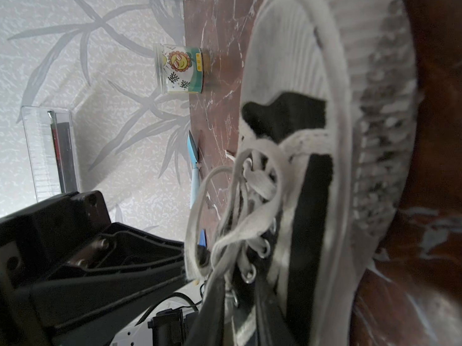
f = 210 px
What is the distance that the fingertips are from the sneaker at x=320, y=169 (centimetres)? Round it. 6 cm
